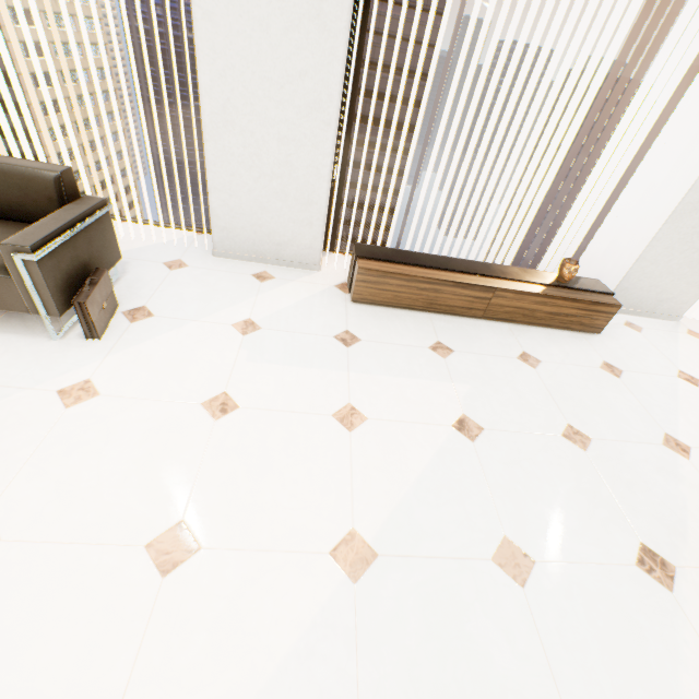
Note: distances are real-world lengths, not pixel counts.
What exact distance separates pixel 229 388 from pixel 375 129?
2331 inches

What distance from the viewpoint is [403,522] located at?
167 cm

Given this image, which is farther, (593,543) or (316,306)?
(316,306)

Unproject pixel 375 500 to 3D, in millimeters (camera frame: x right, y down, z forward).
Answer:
(127, 746, 1725)

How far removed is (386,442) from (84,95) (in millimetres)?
87598

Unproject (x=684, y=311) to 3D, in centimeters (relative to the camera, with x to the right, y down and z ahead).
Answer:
(365, -41, 381)

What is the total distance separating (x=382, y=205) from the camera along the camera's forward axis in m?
58.5

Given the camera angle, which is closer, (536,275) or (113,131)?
(536,275)

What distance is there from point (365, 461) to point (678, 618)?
5.02 ft

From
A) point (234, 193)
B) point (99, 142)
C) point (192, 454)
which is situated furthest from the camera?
point (99, 142)

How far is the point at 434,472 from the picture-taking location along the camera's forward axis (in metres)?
1.90

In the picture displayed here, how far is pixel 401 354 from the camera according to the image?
263 centimetres

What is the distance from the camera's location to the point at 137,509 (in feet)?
4.97

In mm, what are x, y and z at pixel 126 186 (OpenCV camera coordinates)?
(-49248, -36003, 77062)

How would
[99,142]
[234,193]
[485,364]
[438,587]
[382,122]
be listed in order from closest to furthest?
1. [438,587]
2. [485,364]
3. [234,193]
4. [382,122]
5. [99,142]

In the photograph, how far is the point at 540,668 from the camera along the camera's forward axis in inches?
52.3

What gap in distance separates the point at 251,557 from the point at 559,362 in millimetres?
2701

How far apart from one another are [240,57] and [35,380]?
2.39 meters

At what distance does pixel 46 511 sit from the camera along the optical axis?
4.76ft

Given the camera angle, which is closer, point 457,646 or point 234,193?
point 457,646

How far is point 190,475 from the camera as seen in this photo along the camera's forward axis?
1665mm

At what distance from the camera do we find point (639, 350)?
327 cm

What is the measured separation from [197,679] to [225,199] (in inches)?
118
